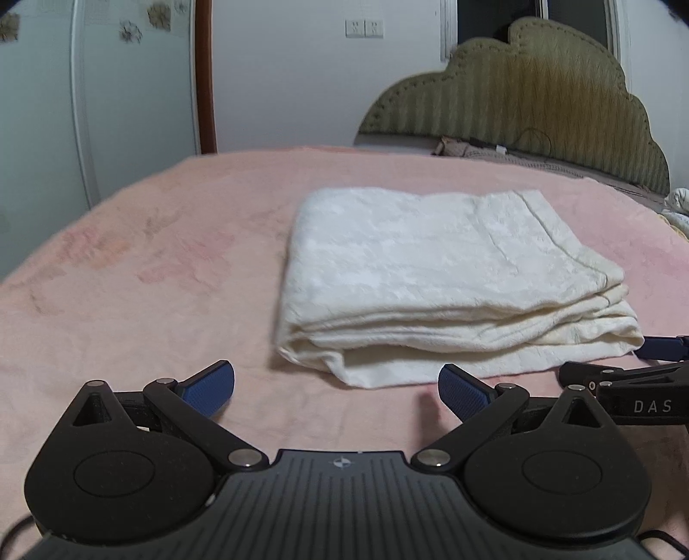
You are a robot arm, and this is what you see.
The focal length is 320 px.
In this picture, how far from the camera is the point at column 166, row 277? 23.9 cm
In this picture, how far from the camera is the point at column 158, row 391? 8.5 cm
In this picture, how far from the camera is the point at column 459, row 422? 14.1 cm
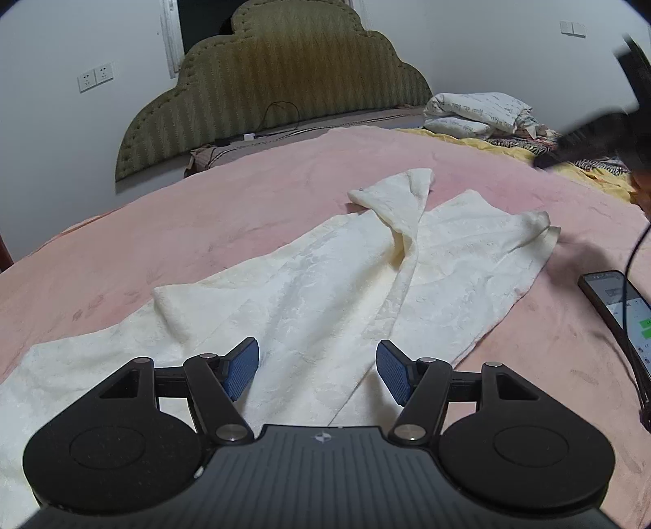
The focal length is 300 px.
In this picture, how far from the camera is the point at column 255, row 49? 112.6 cm
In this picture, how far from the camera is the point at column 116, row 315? 23.9 cm
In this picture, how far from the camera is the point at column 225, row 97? 117.6 cm
